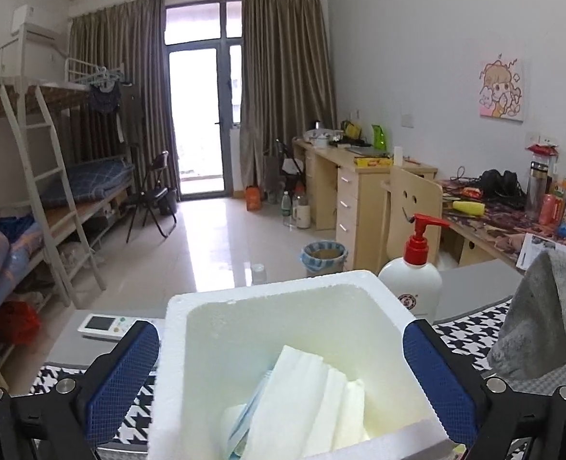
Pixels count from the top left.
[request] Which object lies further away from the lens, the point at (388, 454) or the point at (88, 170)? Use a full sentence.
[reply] In this photo, of the point at (388, 454) and the point at (88, 170), the more distant one is the point at (88, 170).
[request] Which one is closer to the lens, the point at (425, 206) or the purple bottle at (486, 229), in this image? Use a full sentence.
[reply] This photo doesn't show any purple bottle.
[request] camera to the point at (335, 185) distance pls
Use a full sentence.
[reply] The point at (335, 185) lies at roughly 2483 millimetres from the camera.
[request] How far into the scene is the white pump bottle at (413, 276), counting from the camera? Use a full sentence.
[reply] The white pump bottle at (413, 276) is at a depth of 298 millimetres.
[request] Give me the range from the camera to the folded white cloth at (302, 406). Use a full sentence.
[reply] Measured from the camera, the folded white cloth at (302, 406) is 206 millimetres away.
